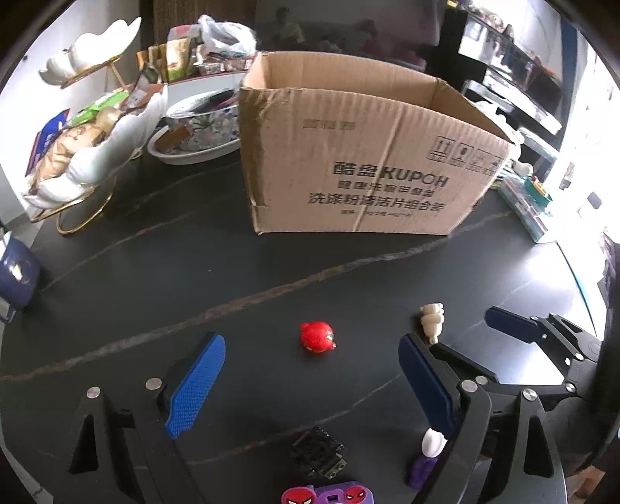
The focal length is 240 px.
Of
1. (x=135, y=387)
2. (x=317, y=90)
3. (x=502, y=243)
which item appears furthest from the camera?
(x=502, y=243)

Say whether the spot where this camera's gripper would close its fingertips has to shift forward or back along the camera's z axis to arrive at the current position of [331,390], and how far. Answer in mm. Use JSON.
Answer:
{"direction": "forward", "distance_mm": 36}

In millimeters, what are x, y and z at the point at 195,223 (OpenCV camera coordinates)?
(-130, -52, 245)

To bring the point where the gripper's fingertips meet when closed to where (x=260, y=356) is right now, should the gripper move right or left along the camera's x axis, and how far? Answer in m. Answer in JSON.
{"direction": "left", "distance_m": 0.040}

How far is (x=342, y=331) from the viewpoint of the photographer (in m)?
0.194

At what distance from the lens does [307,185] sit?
183 millimetres

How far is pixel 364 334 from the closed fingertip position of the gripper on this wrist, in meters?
0.080

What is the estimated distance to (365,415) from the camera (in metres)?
0.156

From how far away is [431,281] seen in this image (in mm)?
228

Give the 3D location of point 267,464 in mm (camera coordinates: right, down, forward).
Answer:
(-32, 143, 130)

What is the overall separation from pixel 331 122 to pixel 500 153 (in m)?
0.155

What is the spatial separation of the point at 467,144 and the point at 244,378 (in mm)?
256

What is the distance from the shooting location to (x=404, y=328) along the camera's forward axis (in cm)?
19.8

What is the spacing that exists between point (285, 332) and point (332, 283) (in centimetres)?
6.2

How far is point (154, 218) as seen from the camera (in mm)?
245

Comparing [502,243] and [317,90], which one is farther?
[502,243]

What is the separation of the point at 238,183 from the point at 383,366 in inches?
10.51

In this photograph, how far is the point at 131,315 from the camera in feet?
0.588

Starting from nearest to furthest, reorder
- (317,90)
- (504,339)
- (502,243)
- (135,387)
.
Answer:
(317,90) → (135,387) → (504,339) → (502,243)

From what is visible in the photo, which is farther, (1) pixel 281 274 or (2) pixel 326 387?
(1) pixel 281 274

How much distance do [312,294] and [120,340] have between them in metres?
0.191

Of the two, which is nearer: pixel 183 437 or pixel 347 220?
pixel 183 437

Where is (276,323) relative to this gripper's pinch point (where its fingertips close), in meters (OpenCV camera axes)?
(-0.029, 0.010, 0.063)

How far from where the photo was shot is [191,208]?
25.6 cm

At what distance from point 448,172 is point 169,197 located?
321 millimetres

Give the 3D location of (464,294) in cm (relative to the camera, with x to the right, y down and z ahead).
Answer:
(16.7, 2.8, 22.2)

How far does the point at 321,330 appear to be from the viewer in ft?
0.525
